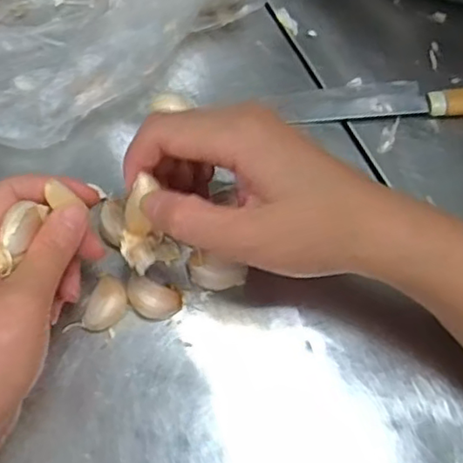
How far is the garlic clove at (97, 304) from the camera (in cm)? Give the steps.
Opposite edges: (107, 275), (66, 331)
Physical size ~ 3.9 cm
Size in the image = sqrt((107 - 66)**2 + (331 - 275)**2) = 69 px
Focal length ~ 600 px
Distance = focal length * physical size / size in the image = 600 * 3.9 / 69 = 33.9 cm
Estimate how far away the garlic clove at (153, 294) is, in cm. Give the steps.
Opposite edges: (126, 285), (180, 310)
Physical size ~ 3.3 cm
Size in the image = sqrt((180 - 126)**2 + (310 - 285)**2) = 60 px
Distance = focal length * physical size / size in the image = 600 * 3.3 / 60 = 33.0 cm
